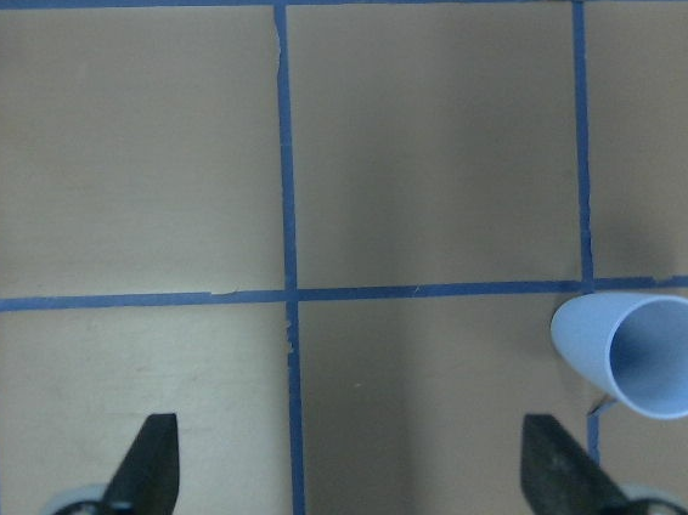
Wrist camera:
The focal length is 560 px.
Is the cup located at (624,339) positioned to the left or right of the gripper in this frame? Right, no doubt.
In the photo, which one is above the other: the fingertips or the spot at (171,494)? The fingertips appear above the spot at (171,494) in the photo.
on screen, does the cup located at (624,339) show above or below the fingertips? The cup located at (624,339) appears above the fingertips in the shot.
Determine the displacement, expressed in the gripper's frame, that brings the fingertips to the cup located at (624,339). You'd move 9.5 inches to the right, 2.6 inches down and 11.2 inches forward.
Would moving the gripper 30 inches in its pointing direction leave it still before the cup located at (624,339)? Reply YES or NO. NO.
